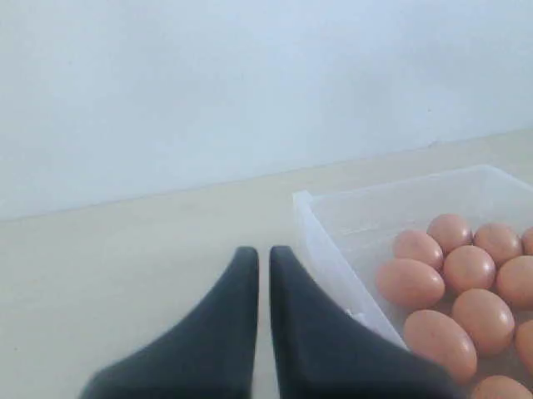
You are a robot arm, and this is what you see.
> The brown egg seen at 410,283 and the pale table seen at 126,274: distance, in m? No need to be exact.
0.29 metres.
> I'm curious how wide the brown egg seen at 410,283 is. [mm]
55 millimetres.
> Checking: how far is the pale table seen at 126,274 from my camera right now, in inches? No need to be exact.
18 inches.
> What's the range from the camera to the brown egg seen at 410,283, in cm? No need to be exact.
33 centimetres.
